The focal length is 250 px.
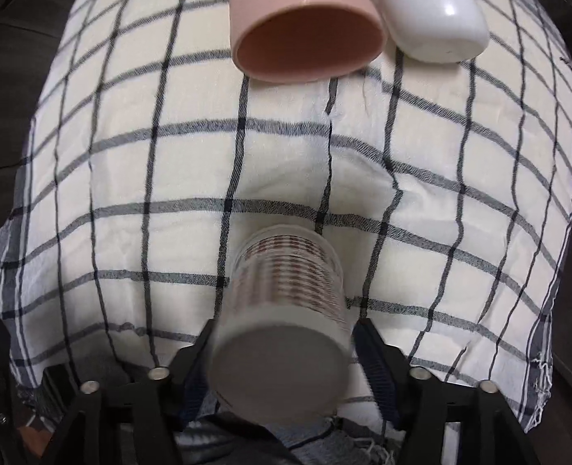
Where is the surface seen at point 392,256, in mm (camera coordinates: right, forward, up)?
(70, 156, -15)

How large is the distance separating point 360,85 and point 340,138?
0.039 m

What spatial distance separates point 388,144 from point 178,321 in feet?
0.638

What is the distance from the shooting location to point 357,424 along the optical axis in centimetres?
19.6

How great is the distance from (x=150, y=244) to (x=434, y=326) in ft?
0.742

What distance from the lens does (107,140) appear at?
14.6 cm

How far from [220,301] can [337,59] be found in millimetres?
173

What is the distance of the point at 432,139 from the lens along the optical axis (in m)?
0.138

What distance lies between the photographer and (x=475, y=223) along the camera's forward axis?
5.78 inches

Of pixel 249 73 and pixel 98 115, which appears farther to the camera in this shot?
pixel 98 115

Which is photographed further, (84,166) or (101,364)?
(101,364)

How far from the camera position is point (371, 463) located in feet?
0.572

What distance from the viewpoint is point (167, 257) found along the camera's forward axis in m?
0.164

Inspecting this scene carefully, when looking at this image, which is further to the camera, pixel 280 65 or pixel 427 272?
pixel 427 272

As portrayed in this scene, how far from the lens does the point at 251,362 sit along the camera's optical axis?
2.81 inches

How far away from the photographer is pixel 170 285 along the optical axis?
16.8cm

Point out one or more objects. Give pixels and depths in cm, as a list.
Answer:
- paper cup [285, 317]: 7.1 cm
- checked cloth [121, 182]: 15.3 cm

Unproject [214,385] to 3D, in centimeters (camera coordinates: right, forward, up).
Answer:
(-2.5, 7.3, -5.2)
